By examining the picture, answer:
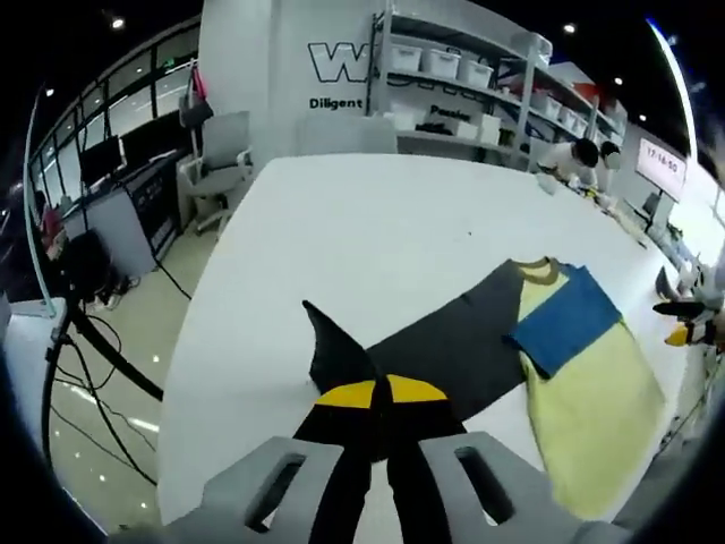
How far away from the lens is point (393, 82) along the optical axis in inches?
74.99

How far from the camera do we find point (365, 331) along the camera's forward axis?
268 millimetres

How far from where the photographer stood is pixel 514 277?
13.56 inches

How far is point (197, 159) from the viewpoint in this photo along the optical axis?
1464mm

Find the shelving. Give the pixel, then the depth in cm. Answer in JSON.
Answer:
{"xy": [465, 79], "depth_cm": 151.1}

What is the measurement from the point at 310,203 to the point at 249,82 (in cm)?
199.5

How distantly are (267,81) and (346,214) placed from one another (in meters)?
2.041

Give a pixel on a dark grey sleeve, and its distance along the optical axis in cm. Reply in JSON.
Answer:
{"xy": [453, 340], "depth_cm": 25.3}

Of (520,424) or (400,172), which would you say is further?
(400,172)

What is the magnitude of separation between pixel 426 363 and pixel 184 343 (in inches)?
11.47

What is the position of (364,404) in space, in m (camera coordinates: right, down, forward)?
(-0.001, 0.049, 0.080)

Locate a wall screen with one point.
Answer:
(660, 162)

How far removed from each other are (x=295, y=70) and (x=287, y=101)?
0.343 m

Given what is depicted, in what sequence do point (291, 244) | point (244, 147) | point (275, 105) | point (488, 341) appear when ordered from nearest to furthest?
point (488, 341) → point (291, 244) → point (244, 147) → point (275, 105)

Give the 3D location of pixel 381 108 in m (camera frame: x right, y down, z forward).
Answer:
(0.108, -1.310, 1.610)

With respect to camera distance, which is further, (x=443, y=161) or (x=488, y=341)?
(x=443, y=161)

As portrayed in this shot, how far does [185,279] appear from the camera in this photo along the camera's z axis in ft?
4.388

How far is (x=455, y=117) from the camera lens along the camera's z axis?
7.351 ft

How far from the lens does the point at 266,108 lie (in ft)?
5.442

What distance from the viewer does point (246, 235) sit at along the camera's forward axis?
1.333 feet
